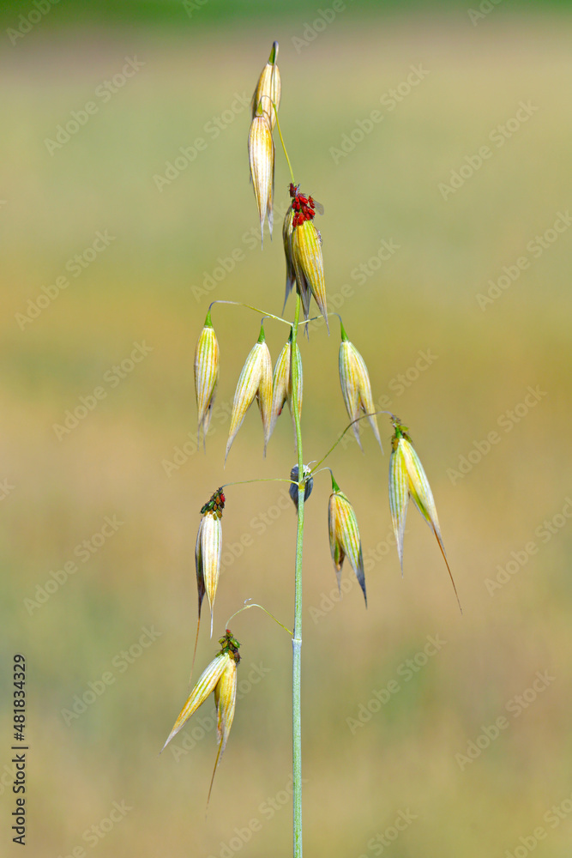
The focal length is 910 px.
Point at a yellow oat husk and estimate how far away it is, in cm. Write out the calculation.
Position in the image: (412, 487)
Edges: (393, 420), (461, 613)
Apparent size = sqrt((461 - 393)**2 + (613 - 420)**2) = 205 px
Physical size ~ 3.7 cm
Depth = focal length * physical size / apparent size = 910 * 3.7 / 205 = 16.4 cm
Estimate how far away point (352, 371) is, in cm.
17.6
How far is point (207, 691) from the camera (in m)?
0.169
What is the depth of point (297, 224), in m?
0.157
